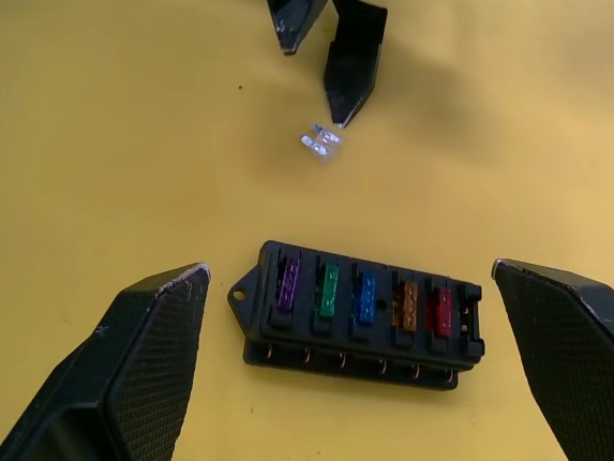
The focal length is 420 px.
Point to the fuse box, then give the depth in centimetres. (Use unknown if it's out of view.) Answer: (360, 316), 17 cm
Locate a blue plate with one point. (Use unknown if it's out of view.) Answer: unknown
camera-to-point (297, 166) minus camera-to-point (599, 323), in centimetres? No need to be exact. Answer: 15 cm
